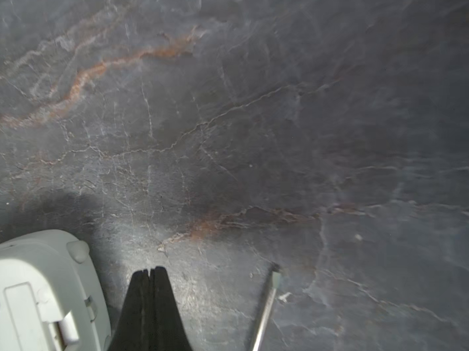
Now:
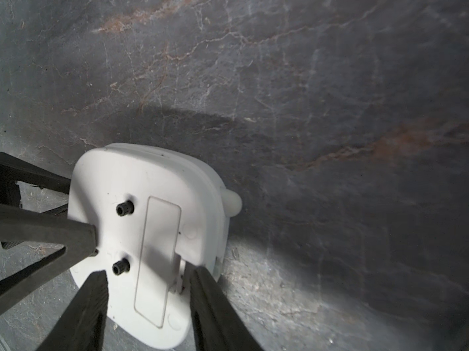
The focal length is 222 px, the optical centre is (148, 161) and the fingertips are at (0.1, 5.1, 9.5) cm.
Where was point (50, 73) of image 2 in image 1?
out of view
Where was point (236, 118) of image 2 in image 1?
[104, 214]
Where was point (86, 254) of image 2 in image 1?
out of view
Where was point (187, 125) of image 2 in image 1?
[66, 221]
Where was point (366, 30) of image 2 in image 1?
[174, 156]
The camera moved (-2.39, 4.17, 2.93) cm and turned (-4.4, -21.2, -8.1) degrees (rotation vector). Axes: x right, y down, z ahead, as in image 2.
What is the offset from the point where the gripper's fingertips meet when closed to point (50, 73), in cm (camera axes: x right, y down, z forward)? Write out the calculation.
Match in image 1: out of view, so can't triangulate
Depth ~ 20.5 cm
Right of the camera ~ -9.1 cm
Down from the camera ~ -7.6 cm
Offset = (right, down, depth) - fingertips = (-9.1, -7.6, 20.5) - (0.1, 5.1, 9.5) = (-9.2, -12.7, 11.0) cm
Would closing now pinch that exact spot? no
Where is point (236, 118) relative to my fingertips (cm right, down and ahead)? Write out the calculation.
Match in image 1: (104, 214)
Lens distortion: small, but non-square pixels can throw off triangulation
Depth ~ 11.8 cm
Right of the camera ~ 4.7 cm
Down from the camera ~ -2.1 cm
Offset = (right, down, depth) - fingertips = (4.7, -2.1, 11.8) - (0.1, 5.1, 9.5) = (4.6, -7.2, 2.3) cm
Would closing now pinch that exact spot? no
